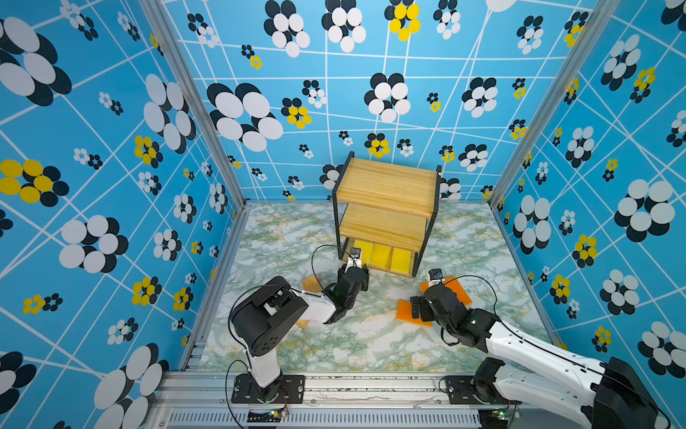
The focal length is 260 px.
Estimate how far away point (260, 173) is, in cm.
115.6
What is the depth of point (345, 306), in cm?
72.7
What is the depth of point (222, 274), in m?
1.017
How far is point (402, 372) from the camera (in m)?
0.788
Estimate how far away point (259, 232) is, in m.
1.122
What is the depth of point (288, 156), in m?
1.094
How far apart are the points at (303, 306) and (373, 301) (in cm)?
47.3
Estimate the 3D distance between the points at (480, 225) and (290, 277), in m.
0.828
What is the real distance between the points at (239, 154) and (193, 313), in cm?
62.3
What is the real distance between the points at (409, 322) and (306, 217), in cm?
61.5
